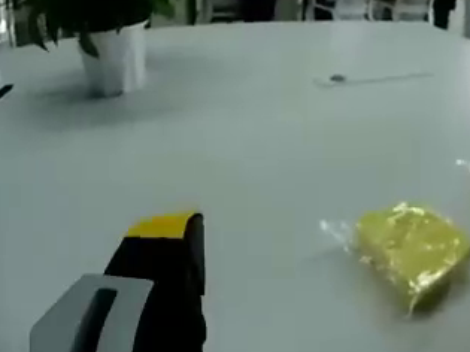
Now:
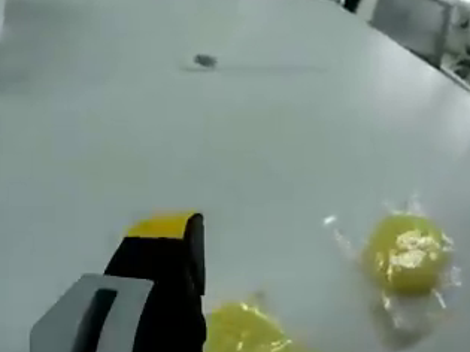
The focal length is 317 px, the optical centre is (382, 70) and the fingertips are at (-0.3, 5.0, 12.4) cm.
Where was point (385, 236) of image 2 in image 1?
out of view
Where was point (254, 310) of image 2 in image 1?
[419, 210]
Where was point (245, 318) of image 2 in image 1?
[414, 212]
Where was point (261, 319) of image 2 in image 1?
[427, 213]
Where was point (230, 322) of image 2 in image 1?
[403, 216]
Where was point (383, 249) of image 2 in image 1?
out of view
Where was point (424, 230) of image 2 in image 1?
out of view
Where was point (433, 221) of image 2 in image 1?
out of view
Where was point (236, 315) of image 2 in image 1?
[409, 213]
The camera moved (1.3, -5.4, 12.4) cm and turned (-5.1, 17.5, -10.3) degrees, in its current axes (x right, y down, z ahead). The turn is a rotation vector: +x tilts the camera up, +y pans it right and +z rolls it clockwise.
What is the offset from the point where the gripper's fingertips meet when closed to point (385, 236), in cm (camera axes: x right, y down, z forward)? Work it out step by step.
Match in image 1: out of view, so can't triangulate
Depth ≈ 27.2 cm
Right of the camera ≈ 0.3 cm
Down from the camera ≈ 15.8 cm
From the fingertips = (right, down, depth) - fingertips = (0.3, 15.8, 27.2) - (-0.3, 5.0, 12.4) = (0.6, 10.8, 14.8) cm
Would the fingertips close on that exact spot? no
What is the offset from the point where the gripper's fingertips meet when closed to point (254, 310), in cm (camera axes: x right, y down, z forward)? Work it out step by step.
Match in image 1: (419, 210)
Lens distortion: too large to triangulate
Depth ≈ 15.2 cm
Right of the camera ≈ -8.5 cm
Down from the camera ≈ 16.0 cm
From the fingertips = (right, down, depth) - fingertips = (-8.5, 16.0, 15.2) - (-0.3, 5.0, 12.4) = (-8.2, 11.0, 2.8) cm
Would the fingertips close on that exact spot? no
